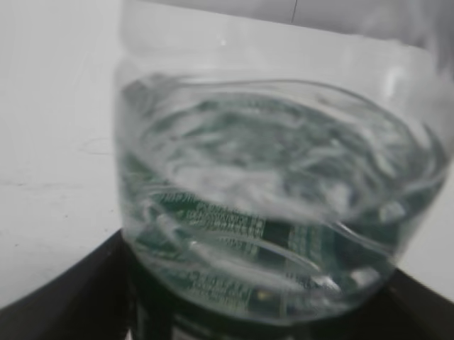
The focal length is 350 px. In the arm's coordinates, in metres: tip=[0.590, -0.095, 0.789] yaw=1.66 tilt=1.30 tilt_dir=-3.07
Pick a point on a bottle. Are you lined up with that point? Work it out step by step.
Bottle: at (282, 154)
Where the gripper would land if lowered vertically: (227, 302)
Gap right in the image ≈ 0.036 m
Gap up in the image ≈ 0.106 m
Image right, in the arm's axes = (cos(yaw), sin(yaw)) = (cos(1.66), sin(1.66)) = (-0.089, 0.996)
Image up, in the arm's axes = (-sin(yaw), cos(yaw)) = (-0.996, -0.089)
Move = gap right × image right + gap up × image up = 0.036 × (-0.089, 0.996) + 0.106 × (-0.996, -0.089) = (-0.109, 0.026) m
Target = tip + move = (0.590, -0.095) + (-0.109, 0.026) = (0.481, -0.069) m
Distance to move = √((-0.109)² + 0.026²) = 0.112 m
Lined up (within 0.02 m)? 0.112 ≥ 0.02, so no
